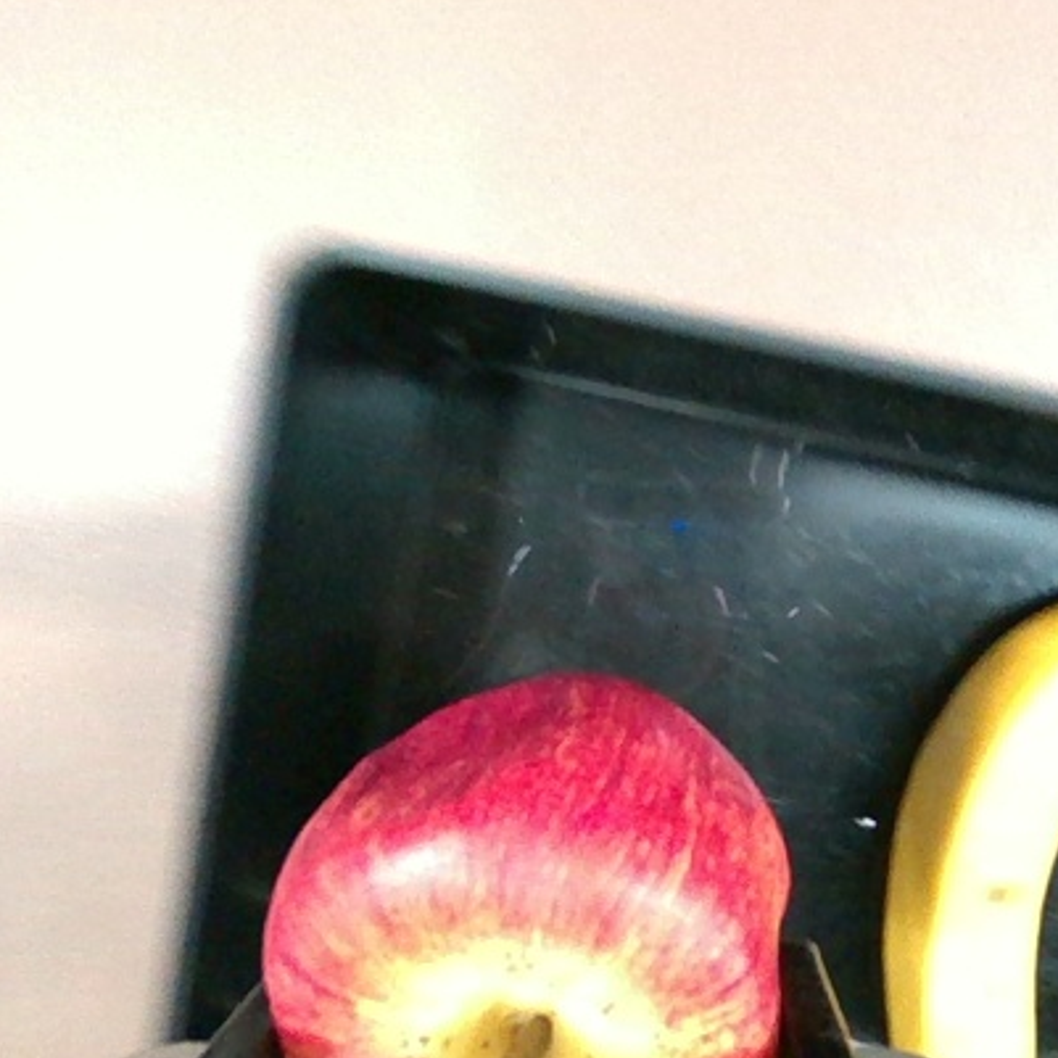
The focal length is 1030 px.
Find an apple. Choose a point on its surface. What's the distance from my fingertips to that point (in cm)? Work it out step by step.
Where the fingertips would meet: pixel (551, 1018), depth ≈ 16.4 cm
Apple: pixel (529, 977), depth ≈ 11.7 cm
Ahead = object depth - fingertip depth = 11.7 - 16.4 = -4.7 cm
Right of the fingertips ≈ 0.0 cm
Down from the fingertips ≈ -2.3 cm
Total distance = sqrt(ahead^2 + right^2 + down^2) = sqrt((-4.7)^2 + 0.0^2 + (-2.3)^2) = 5.2 cm
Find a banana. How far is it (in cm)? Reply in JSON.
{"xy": [1001, 832], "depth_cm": 25.8}
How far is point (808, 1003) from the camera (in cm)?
13.5
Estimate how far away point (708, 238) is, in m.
0.284
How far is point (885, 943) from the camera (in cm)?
29.4
